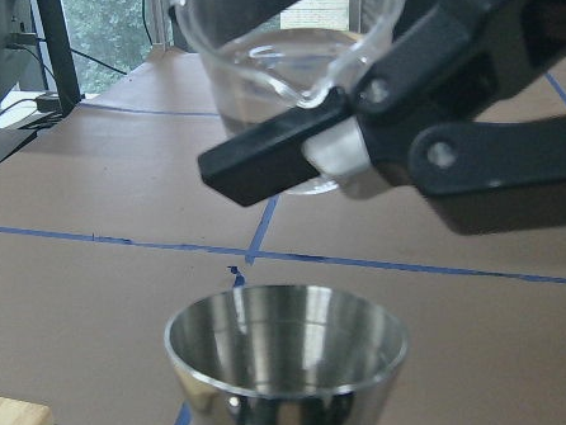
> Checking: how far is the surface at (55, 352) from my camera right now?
46.3 centimetres.
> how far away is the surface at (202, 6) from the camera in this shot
About 14.5 centimetres from the camera.
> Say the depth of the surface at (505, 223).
11.2 centimetres, roughly.
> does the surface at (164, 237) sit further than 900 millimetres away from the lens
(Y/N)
N
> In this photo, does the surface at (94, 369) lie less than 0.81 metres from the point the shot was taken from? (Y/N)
Y
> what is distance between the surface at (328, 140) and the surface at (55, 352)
About 41.1 centimetres, straight-line.
